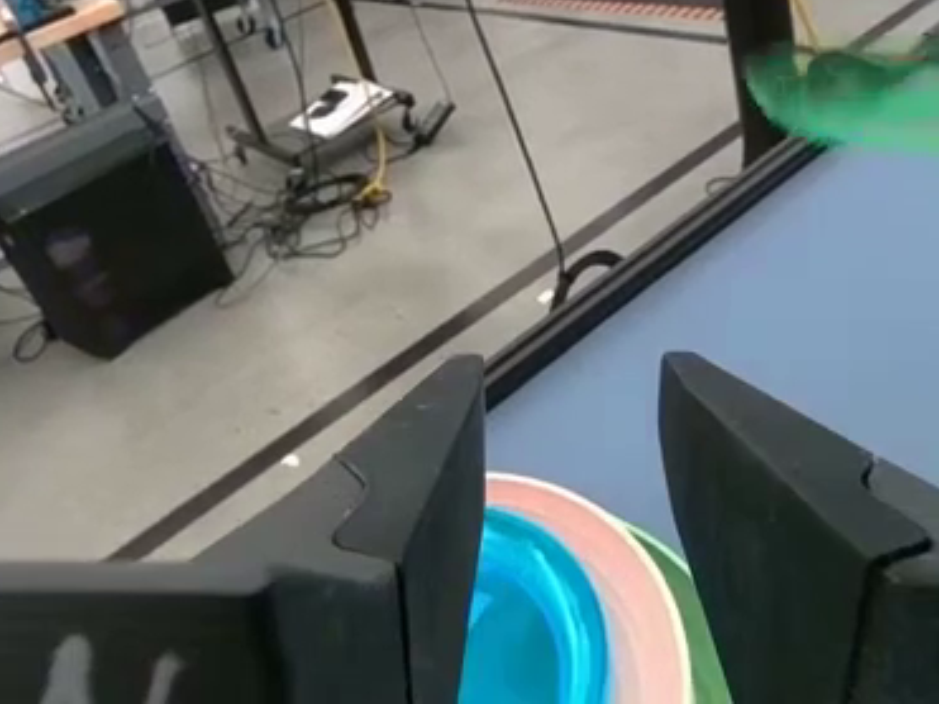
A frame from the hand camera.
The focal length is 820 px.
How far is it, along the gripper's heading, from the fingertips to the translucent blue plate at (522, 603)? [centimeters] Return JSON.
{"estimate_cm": 16.0}

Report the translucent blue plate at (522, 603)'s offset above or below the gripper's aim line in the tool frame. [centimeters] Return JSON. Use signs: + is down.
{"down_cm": 18.4}

